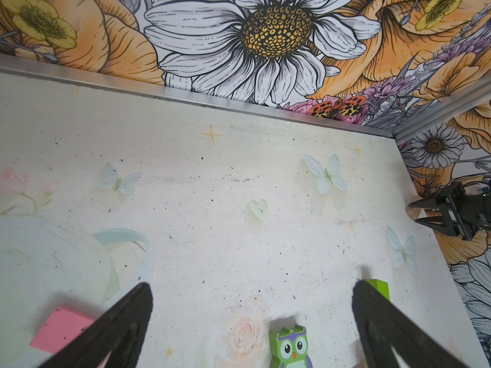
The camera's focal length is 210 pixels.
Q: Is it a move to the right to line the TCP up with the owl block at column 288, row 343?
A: yes
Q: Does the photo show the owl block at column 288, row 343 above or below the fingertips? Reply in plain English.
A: In the photo, the owl block at column 288, row 343 is below the fingertips.
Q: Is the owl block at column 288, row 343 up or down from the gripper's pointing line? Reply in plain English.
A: The gripper should go down.
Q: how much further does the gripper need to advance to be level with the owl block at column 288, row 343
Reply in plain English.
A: 84 mm or so.
